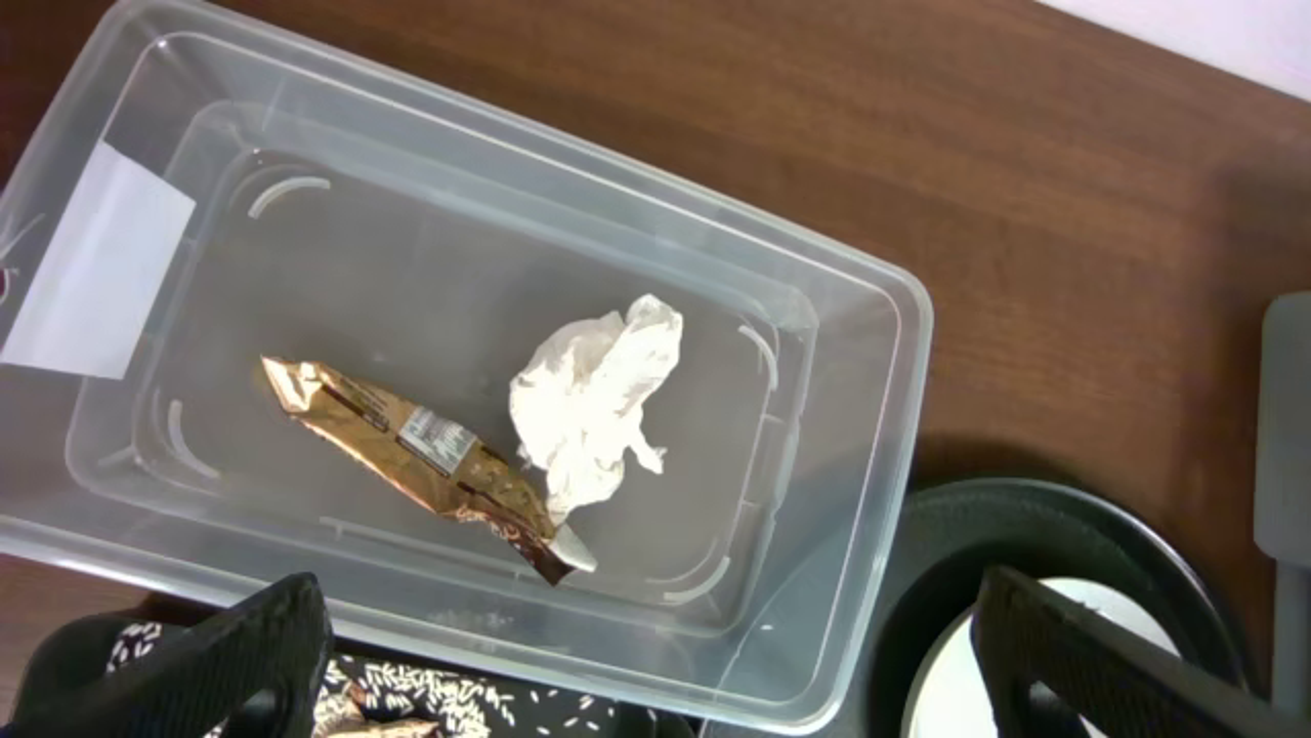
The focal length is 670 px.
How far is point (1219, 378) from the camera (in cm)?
43.5
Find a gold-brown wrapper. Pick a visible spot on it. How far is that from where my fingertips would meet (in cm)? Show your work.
Where the fingertips would meet: pixel (650, 606), depth ≈ 9.5 cm
Gold-brown wrapper: pixel (420, 449), depth ≈ 29.8 cm
Forward = object depth - fingertip depth = 29.8 - 9.5 = 20.3 cm
Right of the fingertips ≈ -10.5 cm
Down from the fingertips ≈ 0.2 cm
Straight-line distance = √(forward² + right² + down²) = √(20.3² + (-10.5)² + 0.2²) = 22.9 cm
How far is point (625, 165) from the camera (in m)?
0.260
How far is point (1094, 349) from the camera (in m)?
0.416
